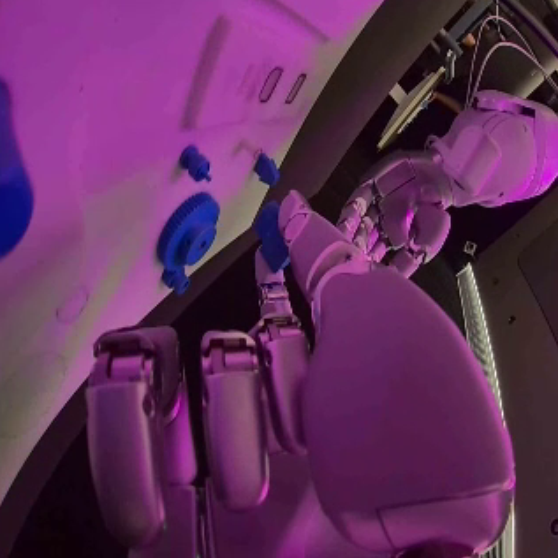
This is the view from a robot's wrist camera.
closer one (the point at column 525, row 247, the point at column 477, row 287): The point at column 525, row 247
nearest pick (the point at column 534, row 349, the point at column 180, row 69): The point at column 180, row 69
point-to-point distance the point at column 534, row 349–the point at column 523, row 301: 516 mm
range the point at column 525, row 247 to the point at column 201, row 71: 3037 mm
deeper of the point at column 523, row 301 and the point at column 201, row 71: The point at column 523, row 301
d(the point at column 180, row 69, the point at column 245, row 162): 126 mm
